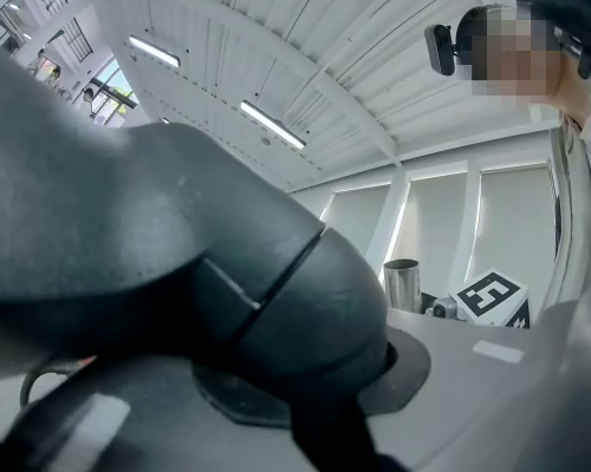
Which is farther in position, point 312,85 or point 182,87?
point 182,87

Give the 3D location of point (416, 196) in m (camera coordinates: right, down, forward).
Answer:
(1.477, -0.451, 1.872)

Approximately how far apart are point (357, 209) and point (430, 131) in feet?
5.30

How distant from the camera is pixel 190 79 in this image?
7.867ft

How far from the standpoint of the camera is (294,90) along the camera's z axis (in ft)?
6.48

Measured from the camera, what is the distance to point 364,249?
96.32 inches

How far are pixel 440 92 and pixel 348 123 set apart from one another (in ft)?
4.24

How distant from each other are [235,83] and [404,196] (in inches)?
122.68

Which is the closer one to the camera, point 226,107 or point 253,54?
point 253,54

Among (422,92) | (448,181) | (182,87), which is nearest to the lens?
(422,92)

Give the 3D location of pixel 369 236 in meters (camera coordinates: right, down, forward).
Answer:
(1.061, 0.024, 2.459)

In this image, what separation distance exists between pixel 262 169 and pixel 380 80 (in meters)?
4.34

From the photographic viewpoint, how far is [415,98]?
1.34 meters

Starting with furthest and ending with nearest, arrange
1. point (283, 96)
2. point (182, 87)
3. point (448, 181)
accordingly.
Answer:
point (182, 87)
point (283, 96)
point (448, 181)

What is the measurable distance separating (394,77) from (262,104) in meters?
2.11

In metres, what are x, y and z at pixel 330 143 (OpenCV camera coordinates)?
(0.601, -1.601, 2.787)

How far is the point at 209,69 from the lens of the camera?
202.1 cm

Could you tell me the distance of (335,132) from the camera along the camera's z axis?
2.49 meters

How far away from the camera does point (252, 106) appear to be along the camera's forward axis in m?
2.15

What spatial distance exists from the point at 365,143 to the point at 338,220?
1.43 metres

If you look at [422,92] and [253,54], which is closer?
[422,92]

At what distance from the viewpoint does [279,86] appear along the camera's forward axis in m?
2.00

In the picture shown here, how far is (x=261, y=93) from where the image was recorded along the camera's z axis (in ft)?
7.43
